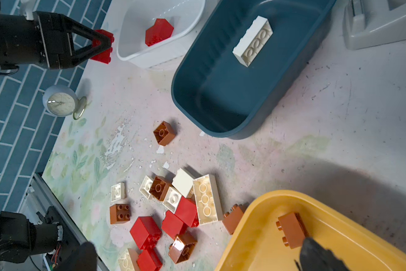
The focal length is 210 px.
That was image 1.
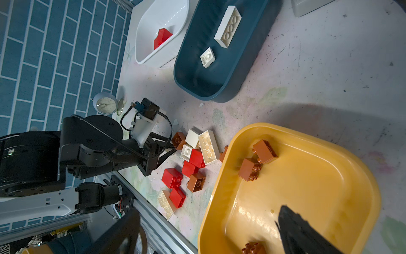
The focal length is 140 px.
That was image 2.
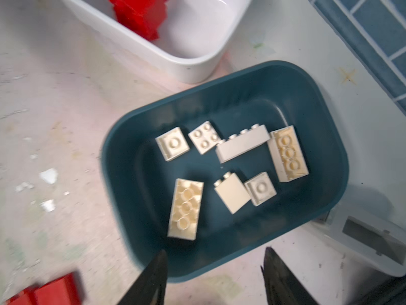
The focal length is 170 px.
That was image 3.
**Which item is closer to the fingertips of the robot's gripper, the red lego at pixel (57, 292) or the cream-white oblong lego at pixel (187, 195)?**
The cream-white oblong lego

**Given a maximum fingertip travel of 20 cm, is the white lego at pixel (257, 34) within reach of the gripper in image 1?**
No

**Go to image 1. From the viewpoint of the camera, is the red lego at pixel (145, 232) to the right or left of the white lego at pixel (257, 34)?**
Left

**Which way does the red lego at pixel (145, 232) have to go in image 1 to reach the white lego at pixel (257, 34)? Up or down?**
Up

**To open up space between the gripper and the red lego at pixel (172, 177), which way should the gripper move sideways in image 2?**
Right

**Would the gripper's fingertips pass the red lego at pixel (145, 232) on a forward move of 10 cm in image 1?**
No

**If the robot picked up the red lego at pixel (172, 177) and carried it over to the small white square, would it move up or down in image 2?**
Up

